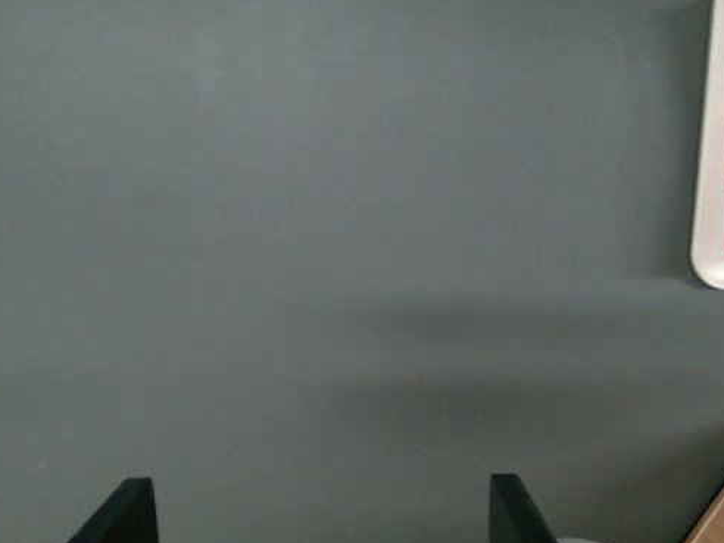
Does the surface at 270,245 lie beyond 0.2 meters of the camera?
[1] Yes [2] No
[1] Yes
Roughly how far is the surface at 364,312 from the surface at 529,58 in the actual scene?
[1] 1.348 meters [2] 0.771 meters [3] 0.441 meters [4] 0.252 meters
[4] 0.252 meters
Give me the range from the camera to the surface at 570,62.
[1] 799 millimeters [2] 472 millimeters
[2] 472 millimeters
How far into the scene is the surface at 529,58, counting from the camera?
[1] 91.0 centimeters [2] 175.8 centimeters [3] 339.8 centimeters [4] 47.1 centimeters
[4] 47.1 centimeters
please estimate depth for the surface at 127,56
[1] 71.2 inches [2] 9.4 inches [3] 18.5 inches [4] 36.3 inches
[3] 18.5 inches
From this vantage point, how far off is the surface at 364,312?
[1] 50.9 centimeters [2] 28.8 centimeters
[1] 50.9 centimeters
